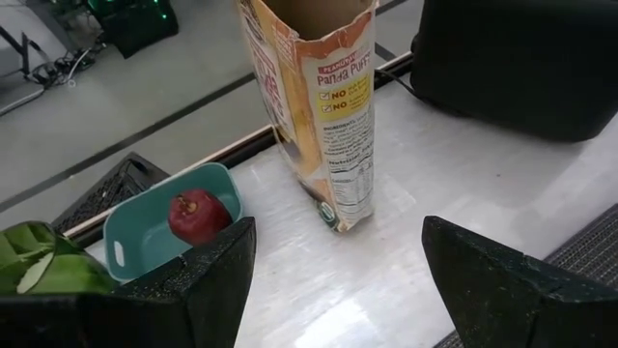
[request] Identify the one nearer the gripper fingertips: the red apple or the teal container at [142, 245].
[reply] the red apple
